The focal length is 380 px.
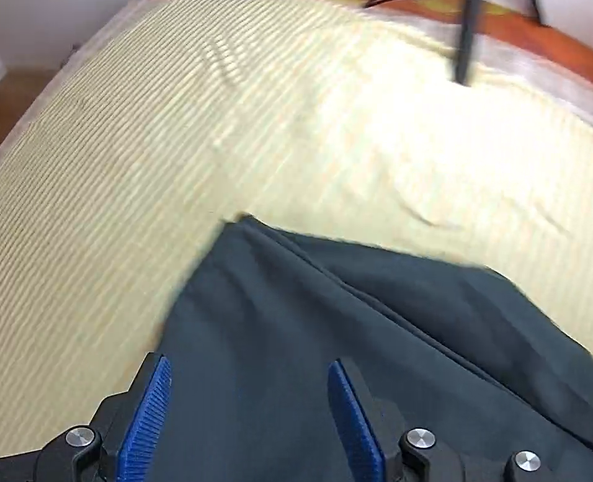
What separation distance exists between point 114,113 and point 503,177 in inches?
12.82

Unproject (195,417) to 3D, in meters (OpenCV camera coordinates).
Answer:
(-0.050, 0.091, 0.178)

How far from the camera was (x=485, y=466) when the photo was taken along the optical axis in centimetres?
6.8

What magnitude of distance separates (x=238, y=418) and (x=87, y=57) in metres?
0.450

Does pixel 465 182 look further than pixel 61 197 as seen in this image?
No

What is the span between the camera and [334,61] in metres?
0.295

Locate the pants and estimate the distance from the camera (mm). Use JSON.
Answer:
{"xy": [274, 455], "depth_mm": 164}

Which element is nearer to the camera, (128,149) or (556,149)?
(556,149)

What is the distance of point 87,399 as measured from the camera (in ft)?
0.644

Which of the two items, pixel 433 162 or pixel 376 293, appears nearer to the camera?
pixel 376 293

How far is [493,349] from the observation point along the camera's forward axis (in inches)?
6.83

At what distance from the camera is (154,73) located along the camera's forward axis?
13.02 inches

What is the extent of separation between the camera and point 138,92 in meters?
0.321

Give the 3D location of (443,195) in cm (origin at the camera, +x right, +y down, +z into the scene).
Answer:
(9.3, -2.9, 22.8)

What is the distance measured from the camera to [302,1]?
1.139 feet

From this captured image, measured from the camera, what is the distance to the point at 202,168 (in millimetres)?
263

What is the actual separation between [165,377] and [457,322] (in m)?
0.144

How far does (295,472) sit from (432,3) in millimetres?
423
